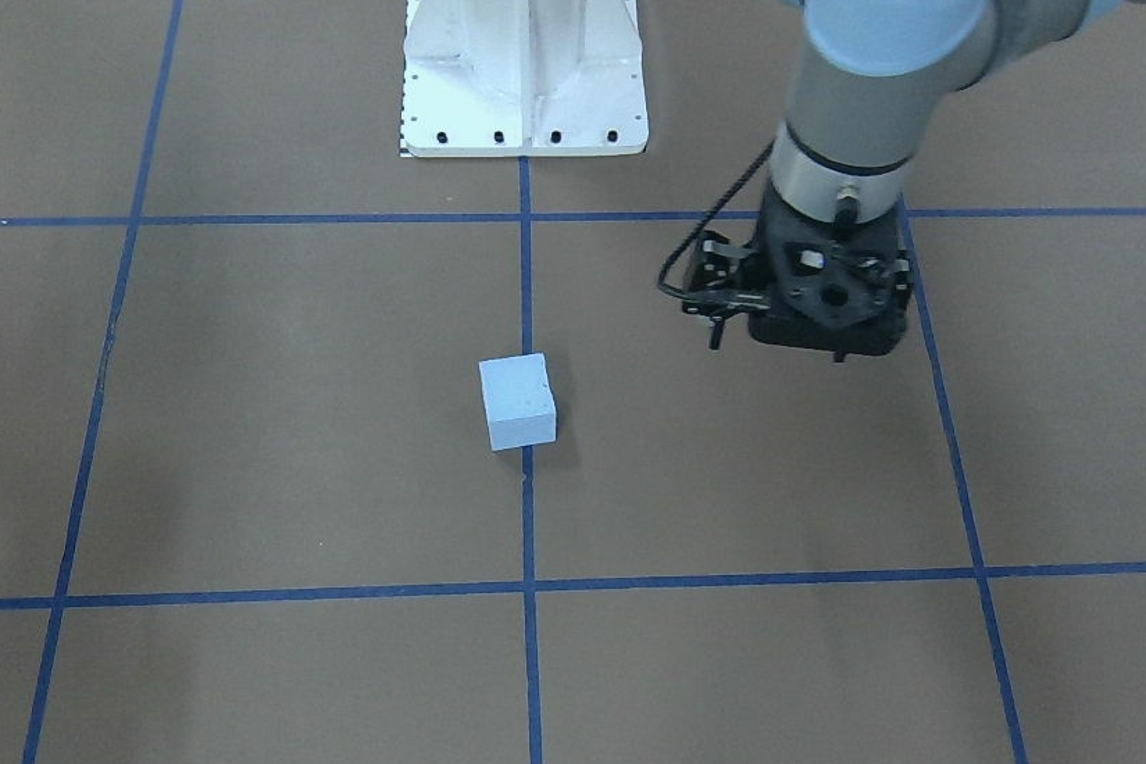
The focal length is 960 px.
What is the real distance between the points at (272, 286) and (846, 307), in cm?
62.8
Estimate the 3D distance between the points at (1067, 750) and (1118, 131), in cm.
70.4
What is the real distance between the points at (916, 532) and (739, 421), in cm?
18.9
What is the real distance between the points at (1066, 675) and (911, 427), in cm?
25.7
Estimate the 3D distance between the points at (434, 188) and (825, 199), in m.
0.583
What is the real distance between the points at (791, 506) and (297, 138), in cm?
64.2
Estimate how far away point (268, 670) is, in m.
0.792
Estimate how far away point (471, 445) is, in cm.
88.6
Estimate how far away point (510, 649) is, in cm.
81.2
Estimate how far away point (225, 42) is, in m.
1.074
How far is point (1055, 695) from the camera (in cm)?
81.5
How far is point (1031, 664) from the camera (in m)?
0.825
